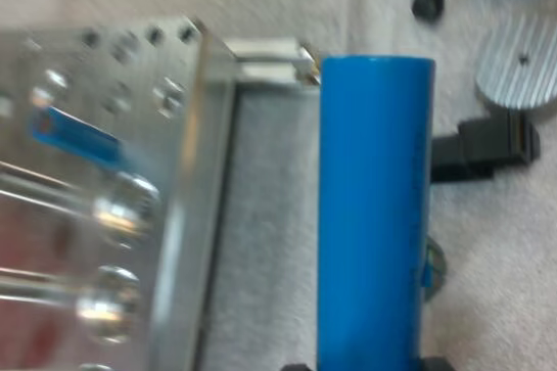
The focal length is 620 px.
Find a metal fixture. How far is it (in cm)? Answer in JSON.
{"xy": [527, 61], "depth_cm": 31.0}
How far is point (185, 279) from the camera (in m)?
0.335
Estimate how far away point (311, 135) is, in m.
0.365
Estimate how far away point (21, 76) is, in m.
0.373
